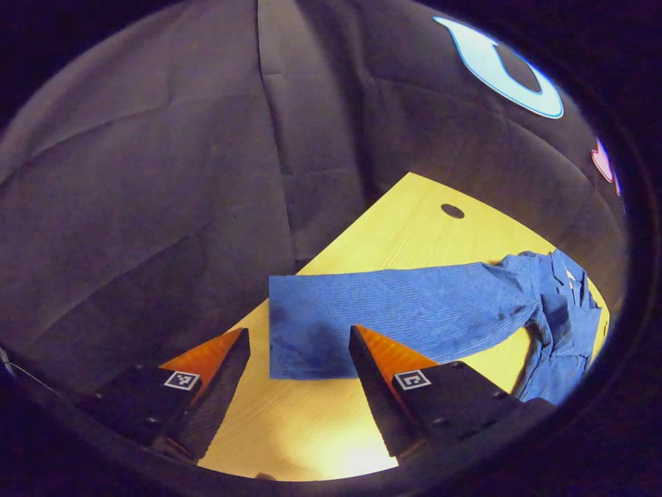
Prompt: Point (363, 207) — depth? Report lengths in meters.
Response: It's about 0.733 m away.

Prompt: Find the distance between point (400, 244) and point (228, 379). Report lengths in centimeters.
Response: That's roughly 28.5 cm.

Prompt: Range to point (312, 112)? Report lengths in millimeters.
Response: 469 mm, roughly.

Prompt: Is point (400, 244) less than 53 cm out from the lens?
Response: yes

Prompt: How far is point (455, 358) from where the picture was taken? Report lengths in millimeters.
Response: Estimated at 185 mm.

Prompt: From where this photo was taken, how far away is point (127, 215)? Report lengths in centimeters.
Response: Roughly 28.7 cm.

